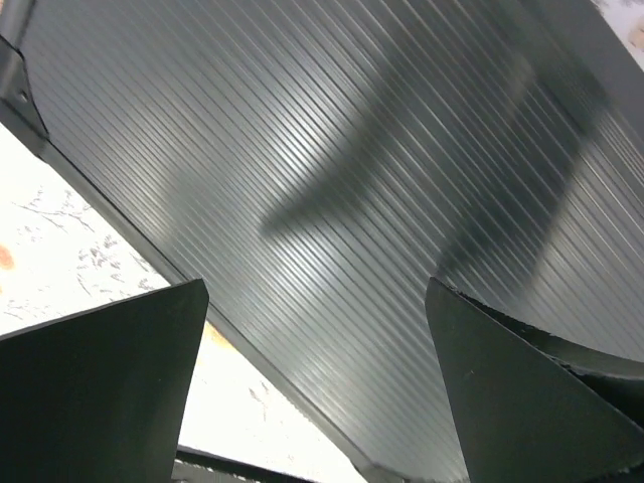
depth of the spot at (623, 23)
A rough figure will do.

Somewhere near 0.18 m.

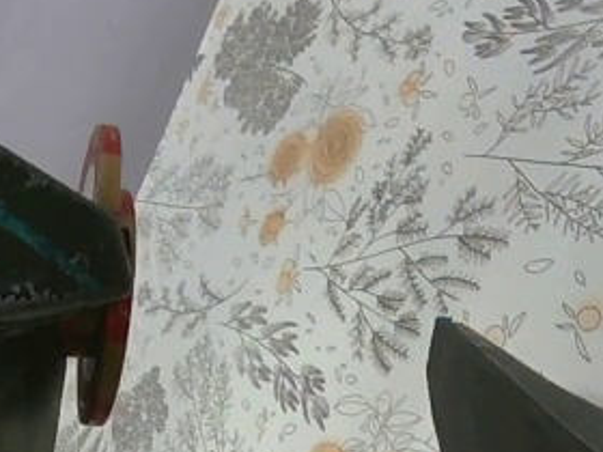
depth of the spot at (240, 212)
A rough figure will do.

Somewhere near 0.47 m.

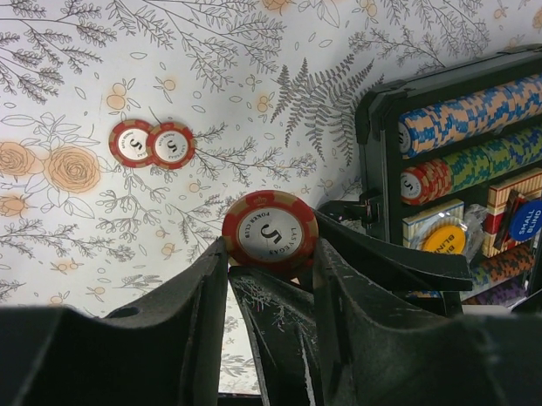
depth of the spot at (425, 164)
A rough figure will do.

Somewhere near 0.31 m.

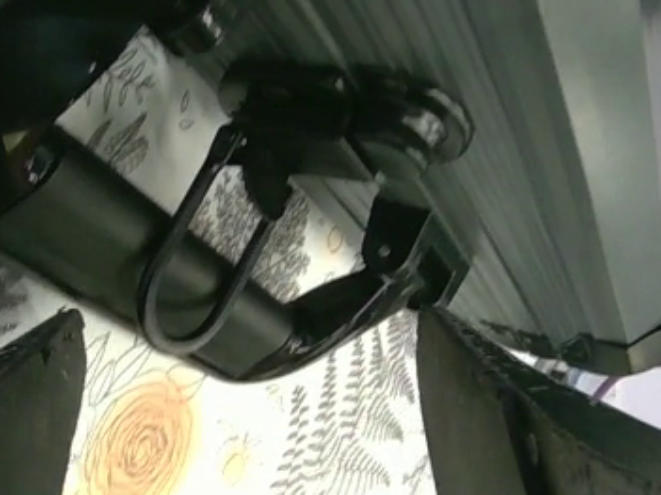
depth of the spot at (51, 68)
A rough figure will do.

Somewhere near 0.11 m.

